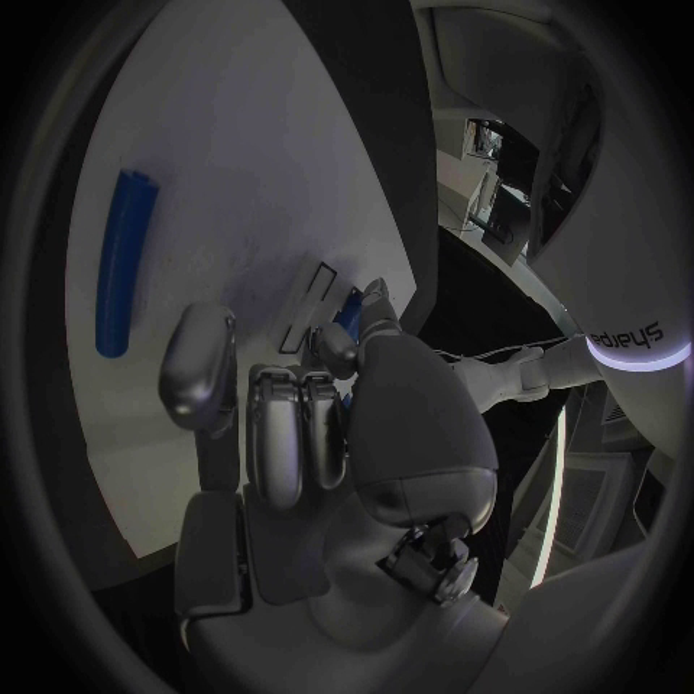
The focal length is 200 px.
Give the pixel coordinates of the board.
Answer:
[119,260]

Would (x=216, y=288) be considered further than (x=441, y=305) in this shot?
No

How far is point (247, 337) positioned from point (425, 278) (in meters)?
0.356

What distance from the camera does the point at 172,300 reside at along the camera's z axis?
0.065 metres

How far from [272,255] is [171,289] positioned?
53mm

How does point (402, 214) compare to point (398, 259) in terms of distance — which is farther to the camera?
point (398, 259)

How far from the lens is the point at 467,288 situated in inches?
42.61

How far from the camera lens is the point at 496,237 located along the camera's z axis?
3.604 feet

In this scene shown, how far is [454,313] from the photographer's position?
1077mm

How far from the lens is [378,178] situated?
12.3 cm

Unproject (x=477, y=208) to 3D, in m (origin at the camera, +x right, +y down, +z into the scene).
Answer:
(1.329, -1.076, 1.447)

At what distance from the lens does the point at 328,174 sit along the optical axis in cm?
9.3

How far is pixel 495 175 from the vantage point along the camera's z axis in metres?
1.368

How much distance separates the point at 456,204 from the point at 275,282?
1497 mm

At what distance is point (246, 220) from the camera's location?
2.95 inches

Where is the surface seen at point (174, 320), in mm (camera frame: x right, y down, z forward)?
(-76, -9, 69)

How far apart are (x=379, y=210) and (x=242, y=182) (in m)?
0.113

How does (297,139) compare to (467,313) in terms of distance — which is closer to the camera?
(297,139)
